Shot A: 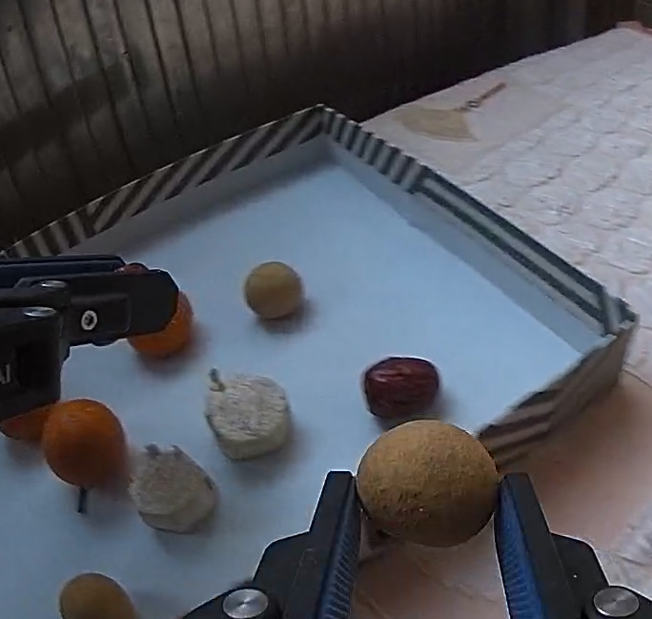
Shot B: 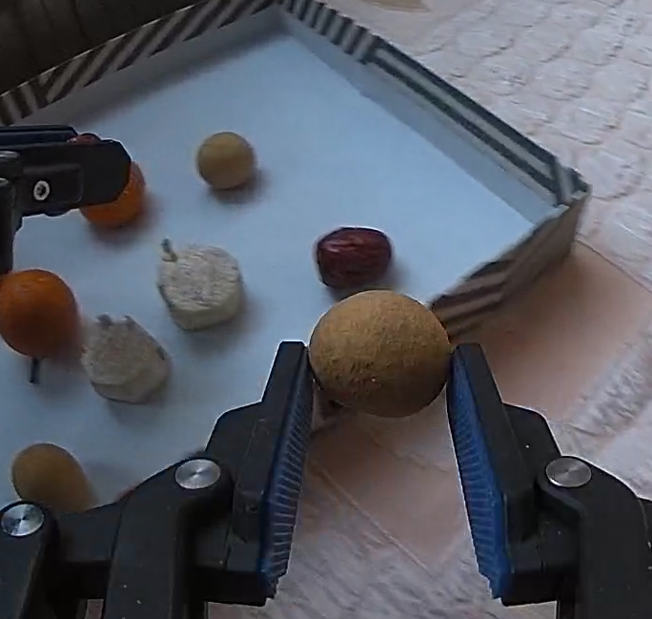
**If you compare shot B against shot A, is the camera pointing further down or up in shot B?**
down

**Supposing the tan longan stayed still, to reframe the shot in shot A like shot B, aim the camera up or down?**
down

